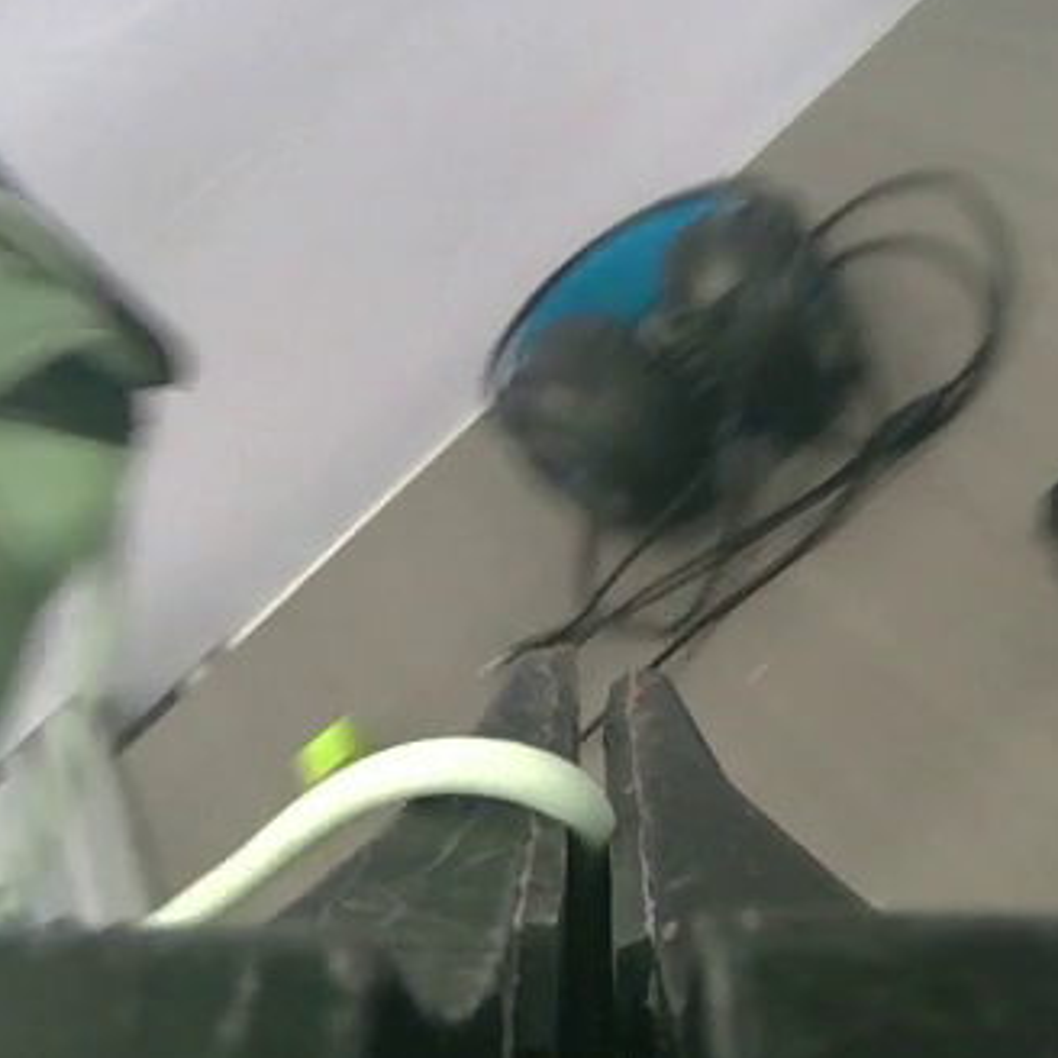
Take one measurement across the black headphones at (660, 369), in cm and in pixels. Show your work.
Physical size ≈ 15.4 cm
Edge pixels: (528, 460), (823, 257)
Size in pixels = √((823 - 528)² + (460 - 257)²) = 358 px
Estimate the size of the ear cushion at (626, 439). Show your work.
Physical size ≈ 10.0 cm
Edge pixels: (529, 352), (702, 508)
Size in pixels = √((702 - 529)² + (508 - 352)²) = 233 px
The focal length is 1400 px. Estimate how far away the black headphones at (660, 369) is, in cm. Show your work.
Depth = focal length · physical size / size in pixels = 1400 · 15.4 / 358 = 60.2 cm
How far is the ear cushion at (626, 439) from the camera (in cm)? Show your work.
Depth = focal length · physical size / size in pixels = 1400 · 10.0 / 233 = 60.1 cm
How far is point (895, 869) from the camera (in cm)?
46.9
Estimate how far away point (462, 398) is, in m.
0.874
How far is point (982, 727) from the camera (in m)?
0.483
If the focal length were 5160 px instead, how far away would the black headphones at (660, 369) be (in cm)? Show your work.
Depth = focal length · physical size / size in pixels = 5160 · 15.4 / 358 = 222.0 cm
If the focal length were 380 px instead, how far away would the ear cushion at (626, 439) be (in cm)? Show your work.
Depth = focal length · physical size / size in pixels = 380 · 10.0 / 233 = 16.3 cm
